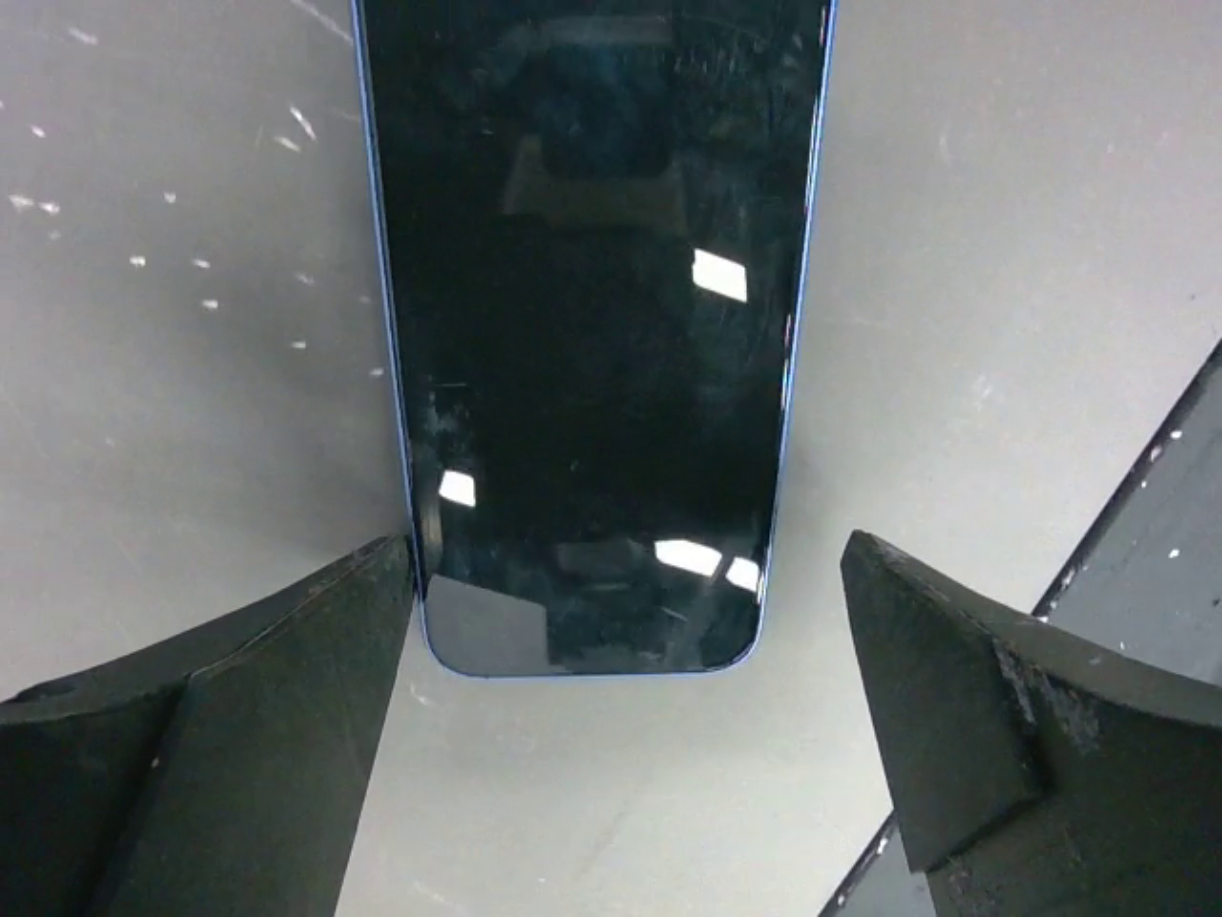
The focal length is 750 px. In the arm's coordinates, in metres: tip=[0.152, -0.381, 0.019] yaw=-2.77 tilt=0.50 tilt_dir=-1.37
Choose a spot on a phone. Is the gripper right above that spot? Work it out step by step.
Phone: at (596, 163)
Going straight down, the gripper lands at: (625, 555)
Error right in the picture ≈ -0.005 m
Error up in the picture ≈ 0.074 m
Picture right, in the arm's axes = (cos(yaw), sin(yaw)) = (cos(-2.77), sin(-2.77)) = (-0.932, -0.363)
Picture up, in the arm's axes = (-sin(yaw), cos(yaw)) = (0.363, -0.932)
Move = error right × picture right + error up × picture up = -0.005 × (-0.932, -0.363) + 0.074 × (0.363, -0.932) = (0.032, -0.067) m
Target = tip + move = (0.152, -0.381) + (0.032, -0.067) = (0.184, -0.448) m
Distance to move = √(0.032² + (-0.067)²) = 0.074 m
Lined up (within 0.02 m)? 0.074 ≥ 0.02, so no
